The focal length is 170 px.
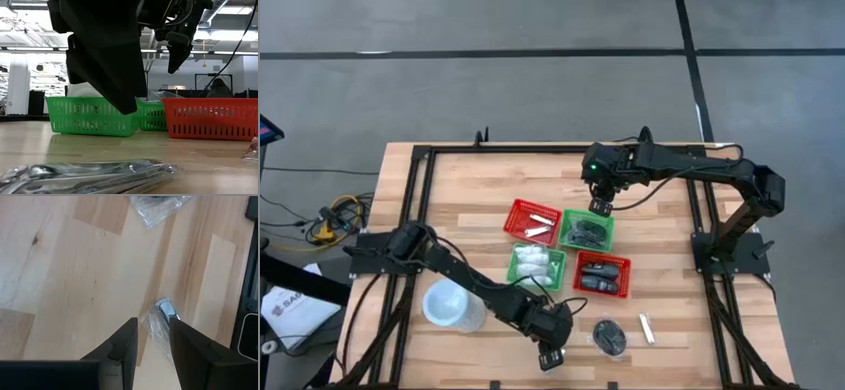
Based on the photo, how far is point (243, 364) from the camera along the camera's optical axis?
0.042 m

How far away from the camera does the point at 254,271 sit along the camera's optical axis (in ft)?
0.612

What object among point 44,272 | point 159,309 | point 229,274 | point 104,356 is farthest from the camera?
point 229,274

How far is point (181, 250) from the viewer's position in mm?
157

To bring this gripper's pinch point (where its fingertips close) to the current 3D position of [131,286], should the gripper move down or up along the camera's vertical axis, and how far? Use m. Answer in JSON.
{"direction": "up", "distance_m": 0.026}

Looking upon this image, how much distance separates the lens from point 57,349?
126mm

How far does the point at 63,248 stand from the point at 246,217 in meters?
0.189

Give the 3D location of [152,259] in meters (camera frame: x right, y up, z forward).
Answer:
(0.020, 0.029, 0.148)

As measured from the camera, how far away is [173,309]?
151 mm

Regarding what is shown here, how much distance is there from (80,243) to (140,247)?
0.047 meters

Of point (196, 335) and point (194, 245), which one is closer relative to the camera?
point (196, 335)

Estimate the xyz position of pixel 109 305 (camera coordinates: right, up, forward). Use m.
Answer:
(-0.015, -0.010, 0.137)

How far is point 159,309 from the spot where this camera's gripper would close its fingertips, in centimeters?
4.0

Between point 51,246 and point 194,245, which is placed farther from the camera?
point 194,245

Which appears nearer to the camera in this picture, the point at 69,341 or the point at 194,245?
the point at 69,341

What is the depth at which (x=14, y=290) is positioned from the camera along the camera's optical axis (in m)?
0.118

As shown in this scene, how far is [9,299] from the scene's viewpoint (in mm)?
117

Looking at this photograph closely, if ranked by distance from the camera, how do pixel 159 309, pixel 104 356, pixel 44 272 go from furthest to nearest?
pixel 159 309
pixel 44 272
pixel 104 356

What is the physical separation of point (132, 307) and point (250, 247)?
0.153m

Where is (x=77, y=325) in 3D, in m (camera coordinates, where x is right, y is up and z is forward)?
(-0.037, -0.024, 0.130)

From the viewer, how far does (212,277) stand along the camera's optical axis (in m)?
0.168

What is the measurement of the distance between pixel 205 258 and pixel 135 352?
0.406 ft

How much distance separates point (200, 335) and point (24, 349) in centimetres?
11.3

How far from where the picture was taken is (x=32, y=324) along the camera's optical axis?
12.1 centimetres

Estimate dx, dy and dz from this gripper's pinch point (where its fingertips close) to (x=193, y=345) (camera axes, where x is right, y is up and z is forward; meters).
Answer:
(0.009, -0.001, -0.040)

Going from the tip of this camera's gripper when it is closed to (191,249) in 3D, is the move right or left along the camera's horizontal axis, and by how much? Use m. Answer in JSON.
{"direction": "right", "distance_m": 0.042}

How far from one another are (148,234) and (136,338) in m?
0.096
